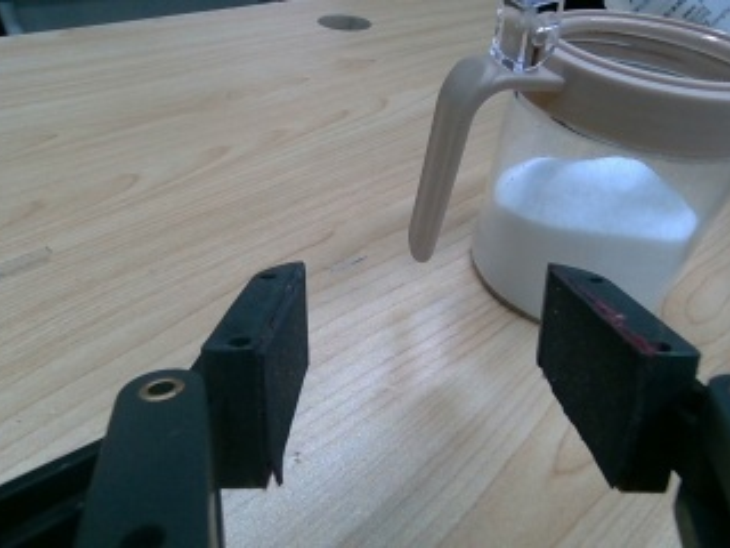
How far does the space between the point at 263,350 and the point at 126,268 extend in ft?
0.477

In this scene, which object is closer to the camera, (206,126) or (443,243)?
(443,243)

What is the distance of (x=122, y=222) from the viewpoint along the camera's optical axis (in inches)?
8.49

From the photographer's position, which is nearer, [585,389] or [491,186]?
[585,389]

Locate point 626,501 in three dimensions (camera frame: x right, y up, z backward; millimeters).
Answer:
(74, -64, -137)

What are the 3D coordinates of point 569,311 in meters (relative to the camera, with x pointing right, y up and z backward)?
(0.038, -0.007, -0.091)

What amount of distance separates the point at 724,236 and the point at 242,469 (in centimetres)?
25.9

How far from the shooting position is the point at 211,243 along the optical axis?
0.209 metres

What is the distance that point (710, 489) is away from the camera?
63 mm

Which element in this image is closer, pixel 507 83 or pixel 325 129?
pixel 507 83

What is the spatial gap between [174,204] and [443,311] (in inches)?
5.20

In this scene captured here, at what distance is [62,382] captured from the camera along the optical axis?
0.507 feet

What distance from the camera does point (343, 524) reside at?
128 millimetres

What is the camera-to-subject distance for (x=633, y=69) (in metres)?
0.126

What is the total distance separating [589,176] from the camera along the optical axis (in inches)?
5.79

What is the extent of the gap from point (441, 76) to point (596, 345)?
33.4 centimetres

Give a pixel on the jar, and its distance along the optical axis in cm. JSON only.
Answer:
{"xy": [610, 192], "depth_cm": 14.7}

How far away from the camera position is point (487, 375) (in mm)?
167
